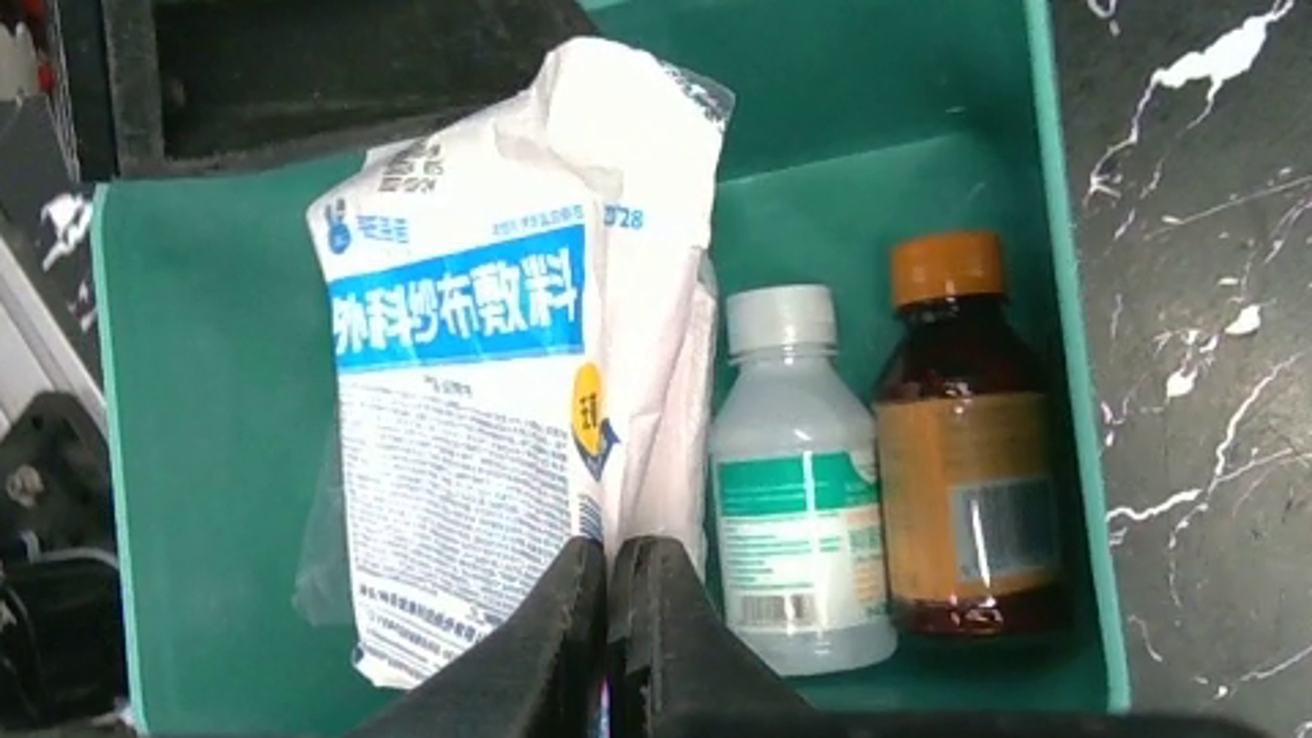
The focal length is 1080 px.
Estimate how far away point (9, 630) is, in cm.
33.6
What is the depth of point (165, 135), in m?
0.136
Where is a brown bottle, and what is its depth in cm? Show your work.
Position in the image: (966, 490)
Endpoints: (938, 237), (982, 636)
Span in the image = √((982 - 938)² + (636 - 237)²) = 401 px
Real span ≈ 9.5 cm
Depth = focal length × real span / span in the image = 1080 × 9.5 / 401 = 25.6 cm
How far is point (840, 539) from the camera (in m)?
0.264
